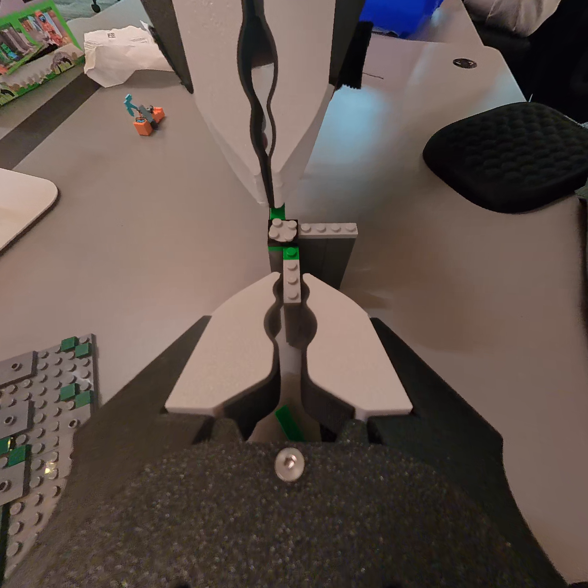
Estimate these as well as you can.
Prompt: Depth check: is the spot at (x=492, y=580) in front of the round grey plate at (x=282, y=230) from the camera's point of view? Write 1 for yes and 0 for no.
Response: 1

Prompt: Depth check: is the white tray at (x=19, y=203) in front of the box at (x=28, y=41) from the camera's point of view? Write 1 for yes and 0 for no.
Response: 1

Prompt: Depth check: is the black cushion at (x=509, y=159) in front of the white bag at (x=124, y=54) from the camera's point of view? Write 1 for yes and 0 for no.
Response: 1

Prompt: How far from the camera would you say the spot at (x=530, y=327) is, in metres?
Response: Maybe 0.176 m.

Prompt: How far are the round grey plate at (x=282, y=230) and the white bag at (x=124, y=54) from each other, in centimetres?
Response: Straight line: 39.0 cm.

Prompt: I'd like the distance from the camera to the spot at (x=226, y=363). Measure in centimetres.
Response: Roughly 7.5 cm from the viewpoint.

